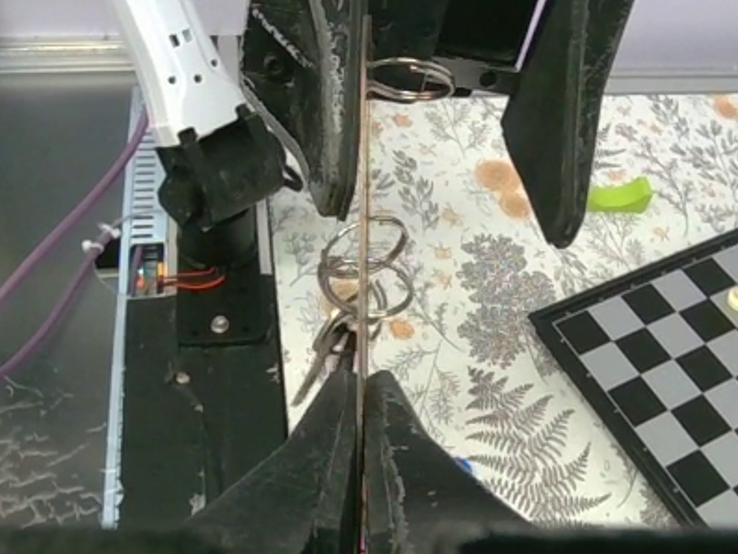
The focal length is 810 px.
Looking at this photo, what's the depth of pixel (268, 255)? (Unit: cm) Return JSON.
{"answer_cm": 70.3}

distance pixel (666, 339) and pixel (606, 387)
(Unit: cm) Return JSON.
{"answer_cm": 7.6}

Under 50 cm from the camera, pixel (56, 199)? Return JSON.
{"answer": false}

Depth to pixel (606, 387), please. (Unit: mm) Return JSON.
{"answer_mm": 629}

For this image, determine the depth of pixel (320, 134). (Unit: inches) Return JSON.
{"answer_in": 7.8}

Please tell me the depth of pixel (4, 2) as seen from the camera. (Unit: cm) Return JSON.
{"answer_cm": 81.8}

